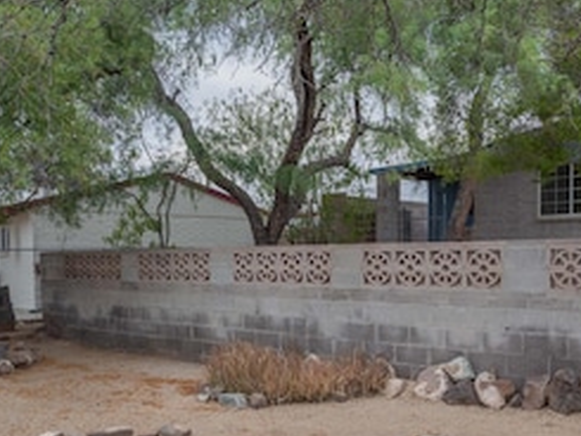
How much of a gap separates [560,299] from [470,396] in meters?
1.20

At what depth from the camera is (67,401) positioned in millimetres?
7411

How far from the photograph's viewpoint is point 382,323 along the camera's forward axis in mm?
7675

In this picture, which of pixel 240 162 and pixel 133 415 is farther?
pixel 240 162

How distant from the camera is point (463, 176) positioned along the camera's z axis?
11320 mm

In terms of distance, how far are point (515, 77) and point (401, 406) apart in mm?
3813

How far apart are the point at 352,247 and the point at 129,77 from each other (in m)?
4.60

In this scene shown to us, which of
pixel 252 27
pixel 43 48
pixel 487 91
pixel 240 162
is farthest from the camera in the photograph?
pixel 240 162

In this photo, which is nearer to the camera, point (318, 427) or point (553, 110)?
point (318, 427)

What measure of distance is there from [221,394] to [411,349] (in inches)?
79.1

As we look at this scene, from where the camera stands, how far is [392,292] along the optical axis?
25.0 feet

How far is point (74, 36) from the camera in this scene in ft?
24.1

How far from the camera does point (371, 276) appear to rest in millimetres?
7879

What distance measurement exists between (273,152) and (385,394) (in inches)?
223

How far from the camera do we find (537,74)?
25.5 feet

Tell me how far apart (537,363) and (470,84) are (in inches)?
149

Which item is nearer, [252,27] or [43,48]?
[43,48]

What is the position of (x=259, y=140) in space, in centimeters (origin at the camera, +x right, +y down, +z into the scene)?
(-47, -118, 1178)

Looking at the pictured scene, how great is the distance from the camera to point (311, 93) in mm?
11220

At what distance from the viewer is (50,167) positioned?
28.4ft

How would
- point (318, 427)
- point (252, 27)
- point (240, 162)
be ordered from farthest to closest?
point (240, 162) > point (252, 27) > point (318, 427)

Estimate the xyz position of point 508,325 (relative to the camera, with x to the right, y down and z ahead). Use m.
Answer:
(2.06, 1.03, 6.68)

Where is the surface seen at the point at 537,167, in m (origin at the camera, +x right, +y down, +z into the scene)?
(3.93, -0.77, 11.56)
